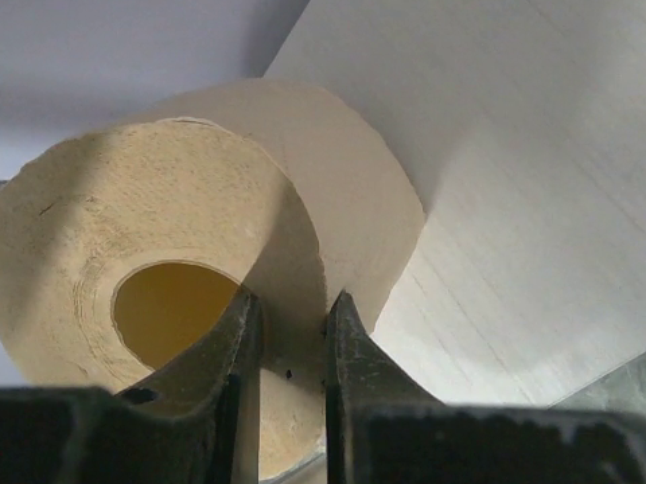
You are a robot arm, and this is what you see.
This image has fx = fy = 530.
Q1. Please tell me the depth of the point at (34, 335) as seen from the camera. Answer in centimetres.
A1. 14.7

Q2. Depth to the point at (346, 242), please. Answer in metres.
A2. 0.138

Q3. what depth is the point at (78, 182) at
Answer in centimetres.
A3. 12.5

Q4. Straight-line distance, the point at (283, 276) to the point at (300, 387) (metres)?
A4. 0.030

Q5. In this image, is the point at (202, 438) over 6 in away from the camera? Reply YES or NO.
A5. NO

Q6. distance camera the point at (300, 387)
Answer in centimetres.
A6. 13.4

